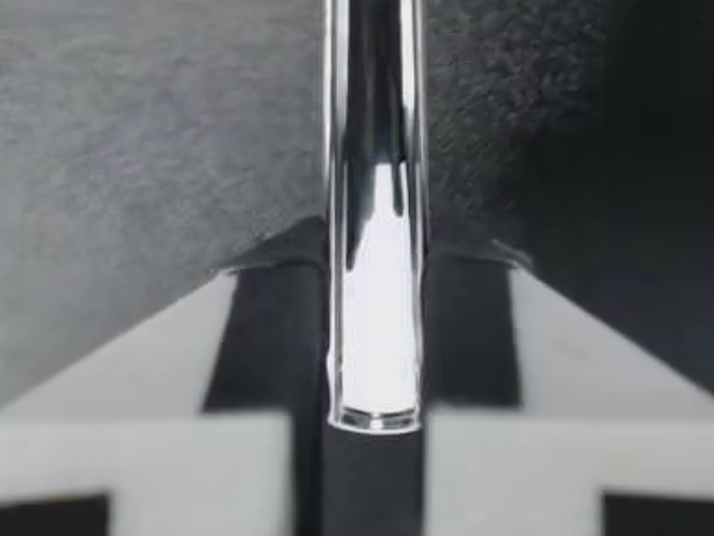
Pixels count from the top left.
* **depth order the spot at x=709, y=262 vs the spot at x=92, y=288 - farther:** the spot at x=92, y=288
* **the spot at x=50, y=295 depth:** 8.7 inches
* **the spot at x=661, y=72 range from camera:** 6.8 inches
